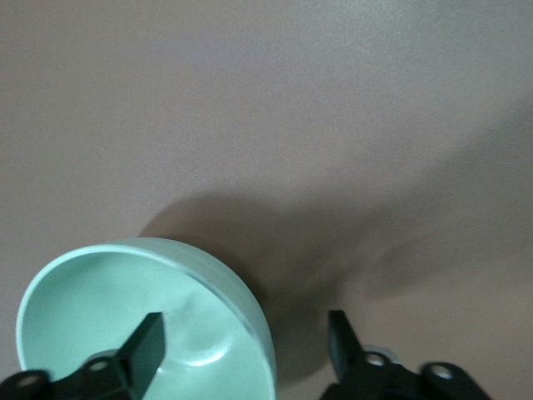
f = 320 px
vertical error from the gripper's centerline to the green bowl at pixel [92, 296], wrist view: up 0.004 m
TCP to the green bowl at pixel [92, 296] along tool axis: 0.018 m
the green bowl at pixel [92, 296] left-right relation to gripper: left
